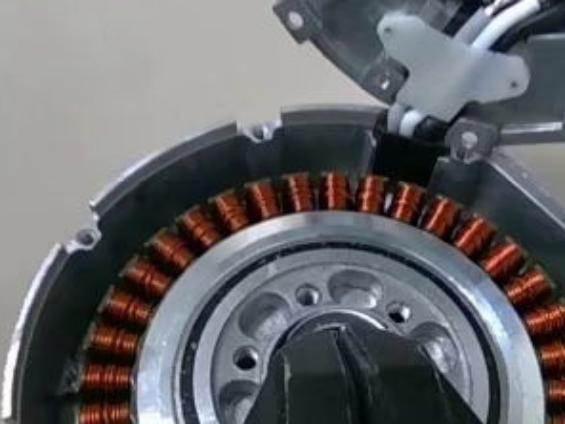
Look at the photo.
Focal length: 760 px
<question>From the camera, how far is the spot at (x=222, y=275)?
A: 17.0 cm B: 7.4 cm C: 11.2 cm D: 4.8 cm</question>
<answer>C: 11.2 cm</answer>
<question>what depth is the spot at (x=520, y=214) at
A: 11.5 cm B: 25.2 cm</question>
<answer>A: 11.5 cm</answer>
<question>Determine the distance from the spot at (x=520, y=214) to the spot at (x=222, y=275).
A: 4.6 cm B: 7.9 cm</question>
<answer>A: 4.6 cm</answer>
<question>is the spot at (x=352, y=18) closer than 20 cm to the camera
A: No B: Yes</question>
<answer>B: Yes</answer>
